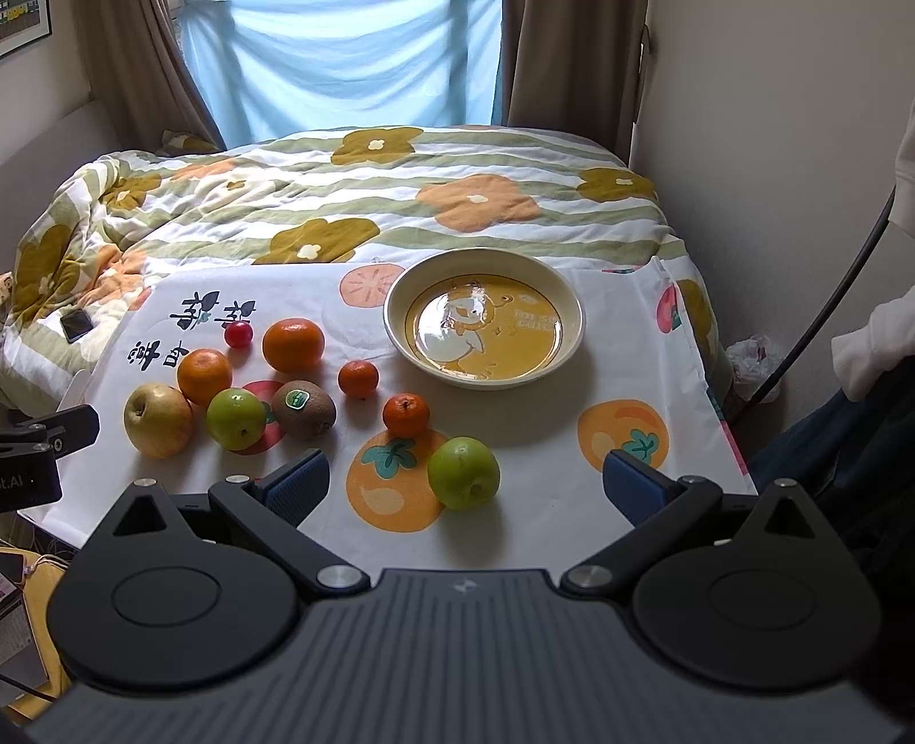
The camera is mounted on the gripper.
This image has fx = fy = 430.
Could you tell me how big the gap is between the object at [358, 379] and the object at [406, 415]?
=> Around 1.1in
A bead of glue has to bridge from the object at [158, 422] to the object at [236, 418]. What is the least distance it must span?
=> Around 0.8in
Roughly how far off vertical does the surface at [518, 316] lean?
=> Around 89 deg
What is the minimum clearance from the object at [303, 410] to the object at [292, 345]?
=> Around 1.2in
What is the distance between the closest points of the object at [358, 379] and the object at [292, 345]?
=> Around 1.3in
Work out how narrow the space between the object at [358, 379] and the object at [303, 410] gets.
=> Around 0.7in
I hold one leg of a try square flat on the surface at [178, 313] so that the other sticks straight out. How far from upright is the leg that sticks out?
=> Around 0 deg
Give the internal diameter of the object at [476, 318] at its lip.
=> Around 7.4in
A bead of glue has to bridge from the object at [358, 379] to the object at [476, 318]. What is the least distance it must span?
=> Around 1.3in
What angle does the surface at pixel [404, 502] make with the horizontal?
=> Around 1 deg
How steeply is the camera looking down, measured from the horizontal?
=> Around 52 deg
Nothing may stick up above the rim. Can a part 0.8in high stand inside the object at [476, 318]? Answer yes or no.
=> Yes
